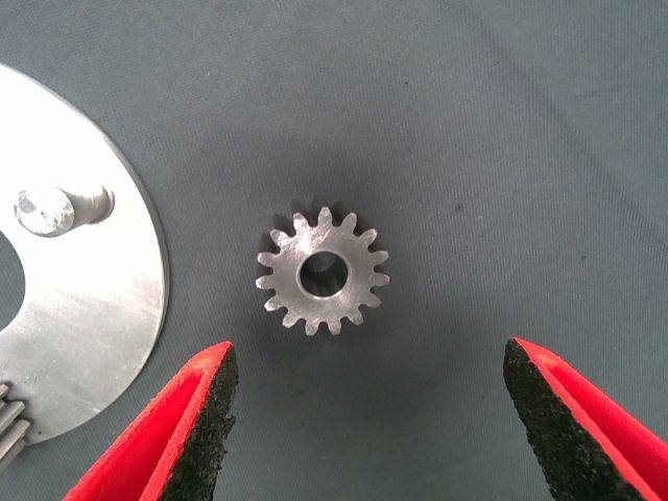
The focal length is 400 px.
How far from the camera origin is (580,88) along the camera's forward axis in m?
0.142

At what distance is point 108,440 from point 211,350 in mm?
103

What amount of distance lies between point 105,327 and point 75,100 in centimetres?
7.4

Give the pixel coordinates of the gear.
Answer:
(321, 277)

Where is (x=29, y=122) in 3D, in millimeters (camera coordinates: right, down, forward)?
(-90, -40, 117)

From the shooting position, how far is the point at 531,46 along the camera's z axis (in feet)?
0.446

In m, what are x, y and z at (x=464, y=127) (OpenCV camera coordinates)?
(0.045, -0.046, 0.141)

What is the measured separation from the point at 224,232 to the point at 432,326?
0.290 ft

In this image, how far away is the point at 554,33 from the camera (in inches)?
5.34

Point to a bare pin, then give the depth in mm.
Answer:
(48, 208), 101 mm

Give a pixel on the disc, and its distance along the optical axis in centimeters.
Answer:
(95, 313), 13.5 centimeters

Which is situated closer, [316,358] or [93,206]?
[93,206]

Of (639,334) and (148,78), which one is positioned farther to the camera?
(639,334)

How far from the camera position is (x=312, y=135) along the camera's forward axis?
0.135m

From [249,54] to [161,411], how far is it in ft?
0.346

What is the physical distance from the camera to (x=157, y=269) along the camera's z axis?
134 millimetres

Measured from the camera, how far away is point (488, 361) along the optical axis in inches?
6.71

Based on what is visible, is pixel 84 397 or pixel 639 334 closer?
pixel 84 397

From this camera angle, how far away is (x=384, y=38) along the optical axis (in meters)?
0.129

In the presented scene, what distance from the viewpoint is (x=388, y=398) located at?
0.169 metres
